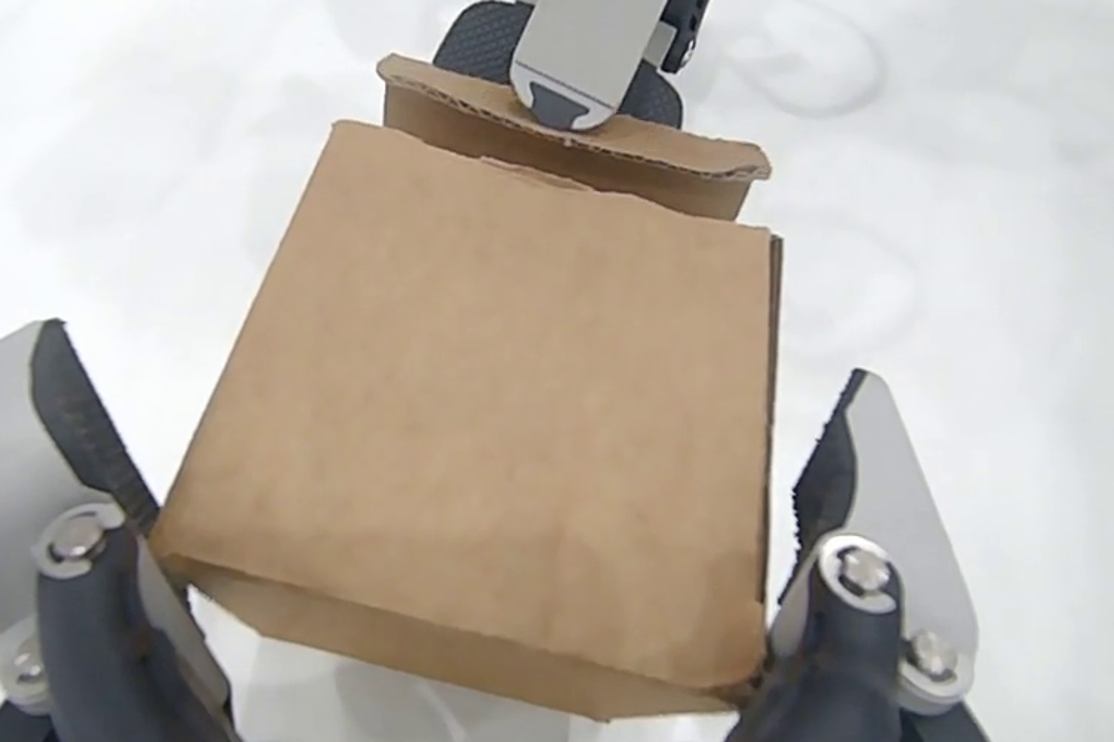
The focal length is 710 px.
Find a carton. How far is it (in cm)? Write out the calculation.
Position in the image: (501, 440)
Edge pixels: (245, 325), (768, 455)
Size in the image = sqrt((768 - 245)^2 + (455 - 325)^2) = 539 px
Physical size: about 8.0 cm
Depth = focal length * physical size / size in the image = 710 * 8.0 / 539 = 10.5 cm
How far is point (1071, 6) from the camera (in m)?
0.319
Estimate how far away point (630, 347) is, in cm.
11.1
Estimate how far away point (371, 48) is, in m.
0.253
